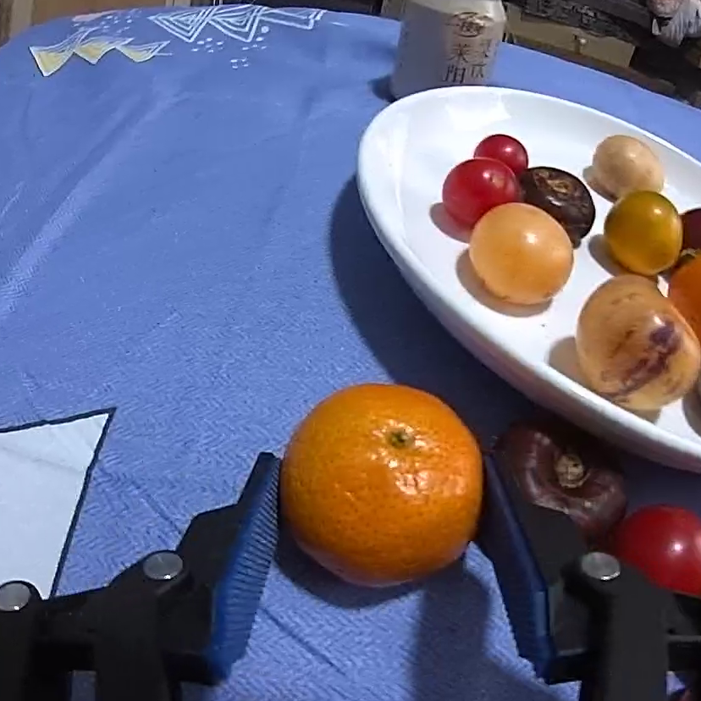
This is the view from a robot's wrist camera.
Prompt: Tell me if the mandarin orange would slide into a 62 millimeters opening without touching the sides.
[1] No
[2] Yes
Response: [2]

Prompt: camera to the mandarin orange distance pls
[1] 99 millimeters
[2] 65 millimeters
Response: [1]

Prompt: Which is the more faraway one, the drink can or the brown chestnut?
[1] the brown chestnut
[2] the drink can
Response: [2]

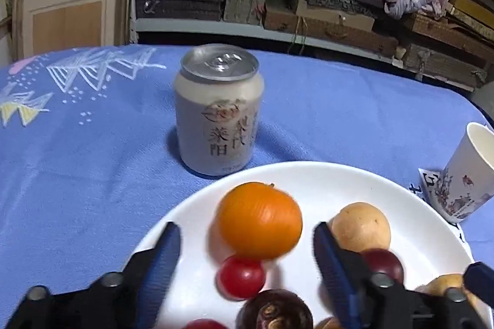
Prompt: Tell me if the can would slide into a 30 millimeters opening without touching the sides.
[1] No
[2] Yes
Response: [1]

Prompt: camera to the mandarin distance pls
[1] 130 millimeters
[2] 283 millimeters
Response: [1]

